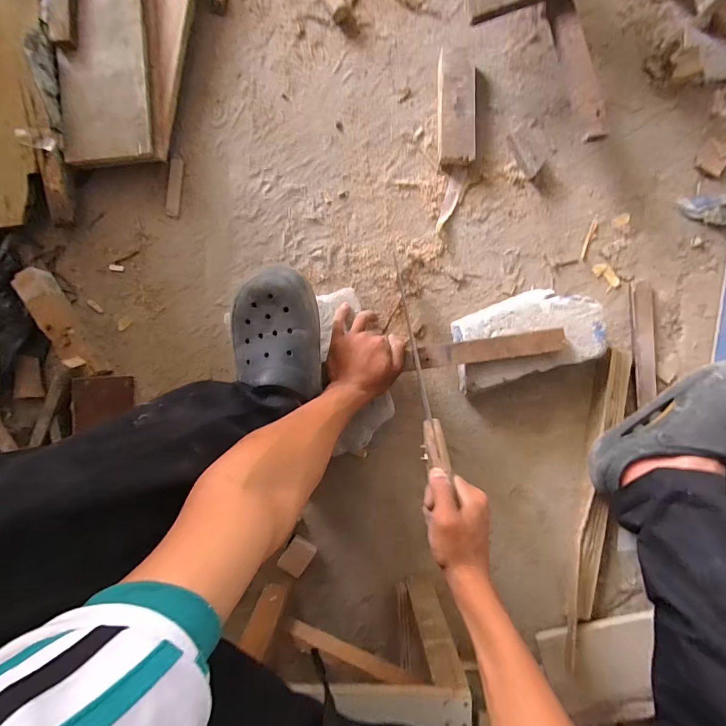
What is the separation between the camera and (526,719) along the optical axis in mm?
304

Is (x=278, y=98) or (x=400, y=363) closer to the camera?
(x=400, y=363)

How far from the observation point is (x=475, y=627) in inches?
14.06

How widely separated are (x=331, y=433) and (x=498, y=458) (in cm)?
37.3

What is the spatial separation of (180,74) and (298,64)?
19.0 centimetres

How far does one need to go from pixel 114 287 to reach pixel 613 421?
32.57 inches

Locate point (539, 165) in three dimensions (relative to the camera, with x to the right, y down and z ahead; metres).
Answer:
(0.270, -0.302, 0.600)

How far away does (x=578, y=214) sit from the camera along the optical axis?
623 millimetres

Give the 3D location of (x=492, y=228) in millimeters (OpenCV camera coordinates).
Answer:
(208, -217, 632)

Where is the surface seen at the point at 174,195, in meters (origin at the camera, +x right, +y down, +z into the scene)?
(-0.312, -0.278, 0.651)

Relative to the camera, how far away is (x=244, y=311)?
483 mm

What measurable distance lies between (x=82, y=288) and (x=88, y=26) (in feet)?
1.30

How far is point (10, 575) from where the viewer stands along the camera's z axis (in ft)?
0.67

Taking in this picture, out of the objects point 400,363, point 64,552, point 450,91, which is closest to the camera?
point 64,552

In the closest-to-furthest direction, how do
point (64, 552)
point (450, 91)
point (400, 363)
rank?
point (64, 552) → point (400, 363) → point (450, 91)

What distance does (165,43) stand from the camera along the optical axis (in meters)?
0.61

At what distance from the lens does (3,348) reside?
0.64 metres

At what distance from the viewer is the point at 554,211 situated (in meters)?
0.62

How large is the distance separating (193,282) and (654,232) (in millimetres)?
745

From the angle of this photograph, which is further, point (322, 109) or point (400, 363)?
point (322, 109)

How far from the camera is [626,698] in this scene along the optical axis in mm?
592

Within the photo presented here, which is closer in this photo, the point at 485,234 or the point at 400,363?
the point at 400,363

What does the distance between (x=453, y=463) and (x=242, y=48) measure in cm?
76.4
